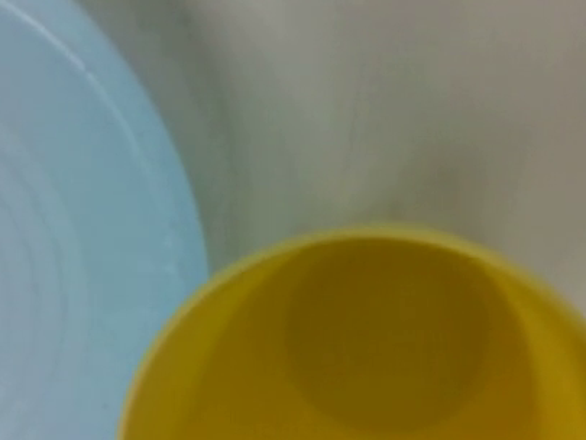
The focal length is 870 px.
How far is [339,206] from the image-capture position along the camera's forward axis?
0.234 metres

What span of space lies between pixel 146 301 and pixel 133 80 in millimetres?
60

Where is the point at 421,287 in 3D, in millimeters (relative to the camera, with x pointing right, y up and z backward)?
(33, -17, -224)

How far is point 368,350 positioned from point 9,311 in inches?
3.94

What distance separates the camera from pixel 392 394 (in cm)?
22.6

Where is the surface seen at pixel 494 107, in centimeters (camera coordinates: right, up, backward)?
(5.1, 2.8, -22.7)

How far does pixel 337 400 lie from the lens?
22.6 cm

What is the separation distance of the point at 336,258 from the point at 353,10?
63 millimetres

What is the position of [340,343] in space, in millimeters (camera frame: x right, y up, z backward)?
(12, -32, -227)

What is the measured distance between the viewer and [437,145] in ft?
0.752

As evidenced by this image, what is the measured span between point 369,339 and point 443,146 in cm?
5.3

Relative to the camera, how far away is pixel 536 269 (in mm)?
231

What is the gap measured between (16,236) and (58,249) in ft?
0.039

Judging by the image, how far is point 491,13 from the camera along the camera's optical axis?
0.224m

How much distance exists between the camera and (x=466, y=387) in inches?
8.81

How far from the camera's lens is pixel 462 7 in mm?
224

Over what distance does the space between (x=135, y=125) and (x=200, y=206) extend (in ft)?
0.090

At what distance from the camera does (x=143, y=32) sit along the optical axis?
0.230m
